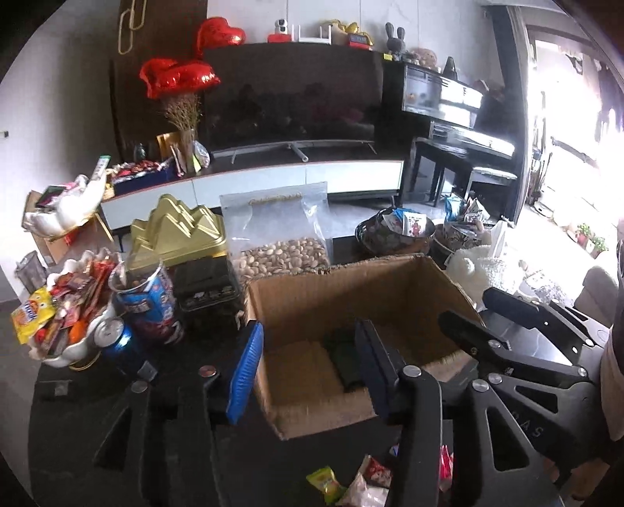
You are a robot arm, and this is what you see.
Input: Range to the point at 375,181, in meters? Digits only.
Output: 1.44
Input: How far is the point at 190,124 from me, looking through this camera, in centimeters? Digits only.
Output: 113
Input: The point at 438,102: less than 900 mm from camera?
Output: No.
